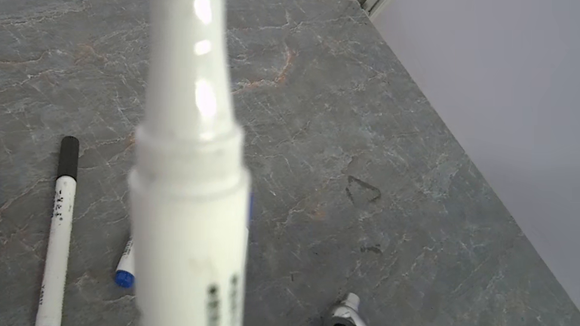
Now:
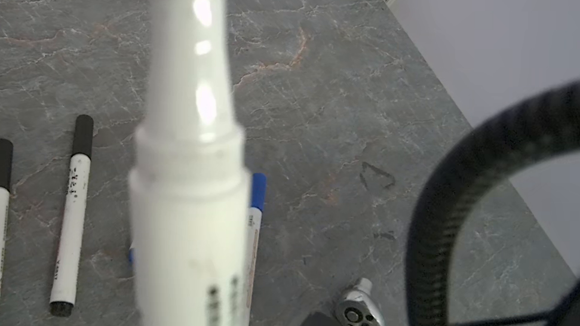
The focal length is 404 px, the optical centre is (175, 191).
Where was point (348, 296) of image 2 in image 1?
[336, 312]
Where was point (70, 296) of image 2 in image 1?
[56, 321]
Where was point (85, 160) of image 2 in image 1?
[70, 182]
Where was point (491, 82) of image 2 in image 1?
[473, 93]
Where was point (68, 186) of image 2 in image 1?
[54, 209]
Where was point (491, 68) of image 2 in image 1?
[472, 80]
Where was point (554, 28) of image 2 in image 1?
[531, 41]
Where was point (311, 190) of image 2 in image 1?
[298, 206]
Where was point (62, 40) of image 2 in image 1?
[47, 61]
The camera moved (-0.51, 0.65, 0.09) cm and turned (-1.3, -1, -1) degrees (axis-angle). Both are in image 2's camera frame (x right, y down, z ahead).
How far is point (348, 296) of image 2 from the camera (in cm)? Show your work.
Match in image 1: (336, 312)
Lens distortion: small, but non-square pixels can throw off triangulation
Depth by eye ≈ 30.4 cm
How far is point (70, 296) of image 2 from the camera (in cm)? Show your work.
Match in image 1: (56, 321)
Lens distortion: small, but non-square pixels can throw off triangulation
Depth by eye ≈ 23.6 cm
